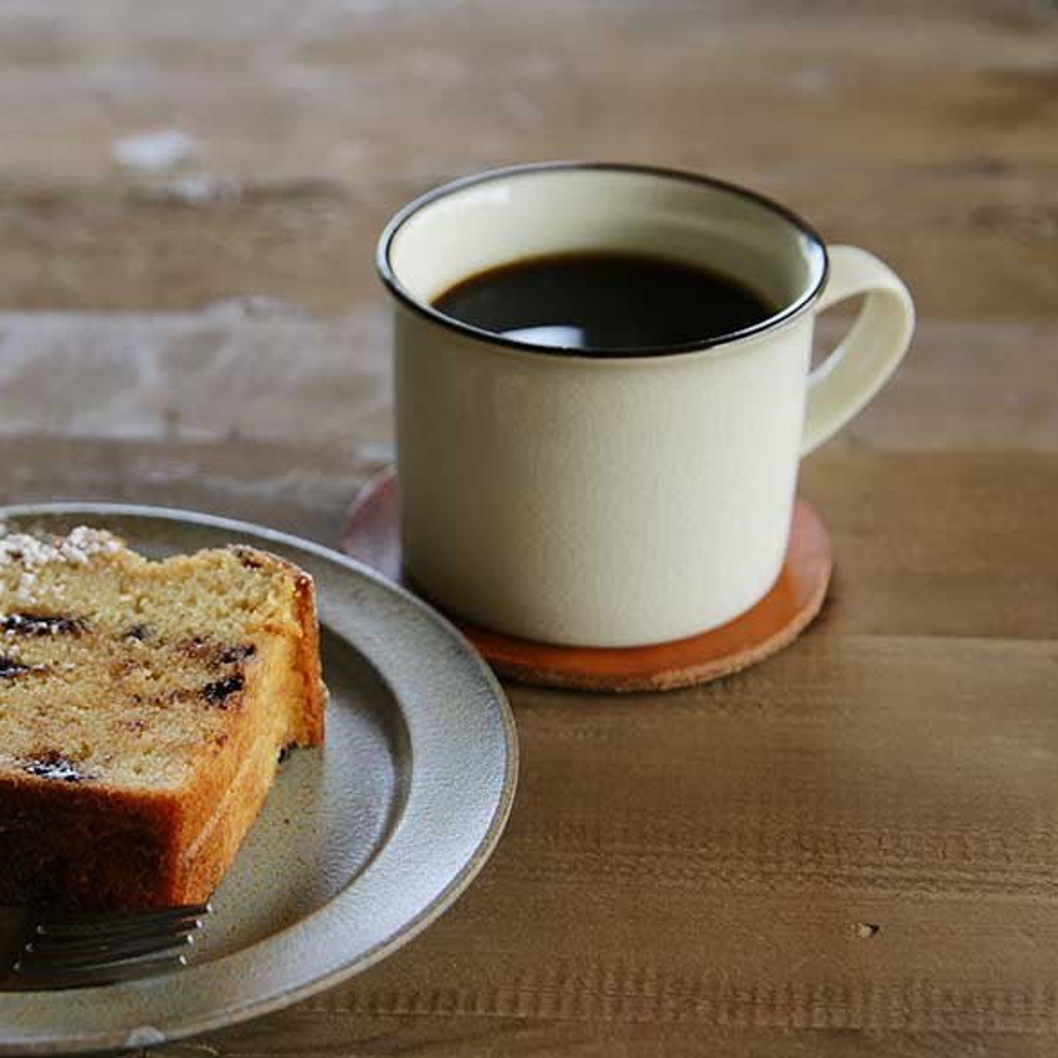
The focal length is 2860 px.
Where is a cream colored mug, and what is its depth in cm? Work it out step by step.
Pixel: (615, 428)
Edge pixels: (410, 565), (849, 247)
Apparent size = √((849 - 410)² + (565 - 247)²) = 542 px
Actual size ≈ 10.8 cm
Depth = focal length × actual size / apparent size = 2860 × 10.8 / 542 = 57.0 cm
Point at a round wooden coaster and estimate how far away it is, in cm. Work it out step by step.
Pixel: (637, 660)
Edge pixels: (341, 545), (799, 631)
Apparent size = √((799 - 341)² + (631 - 545)²) = 466 px
Actual size ≈ 9.4 cm
Depth = focal length × actual size / apparent size = 2860 × 9.4 / 466 = 57.7 cm
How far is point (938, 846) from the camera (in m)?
0.523
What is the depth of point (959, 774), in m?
0.541
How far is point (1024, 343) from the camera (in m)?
0.701
